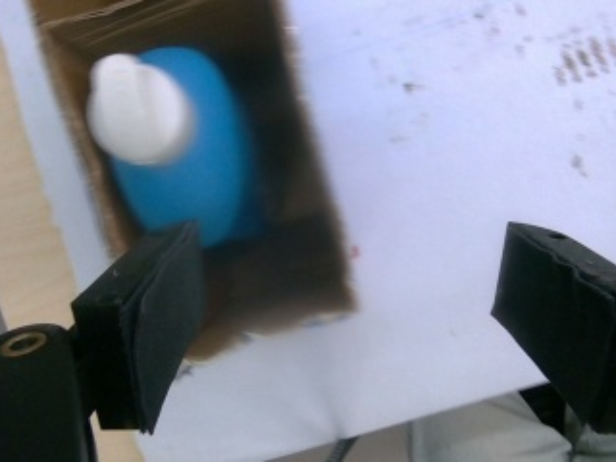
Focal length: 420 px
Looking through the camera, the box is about 19cm away.
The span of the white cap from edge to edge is 3cm.
